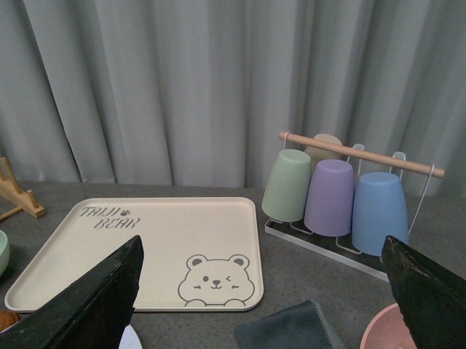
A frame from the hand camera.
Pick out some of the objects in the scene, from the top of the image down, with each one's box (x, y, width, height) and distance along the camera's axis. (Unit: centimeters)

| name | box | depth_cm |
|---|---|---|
| cup drying rack | [265, 131, 180, 151] | 49.0 |
| beige cup | [304, 134, 38, 39] | 48.7 |
| green cup | [261, 149, 51, 73] | 46.1 |
| wooden rack | [0, 157, 46, 64] | 60.9 |
| purple cup | [304, 159, 51, 78] | 43.3 |
| blue cup | [352, 172, 56, 84] | 39.5 |
| cream bear tray | [5, 198, 259, 115] | 49.7 |
| green bowl | [0, 230, 10, 46] | 45.4 |
| dark gray cloth | [234, 300, 110, 49] | 36.8 |

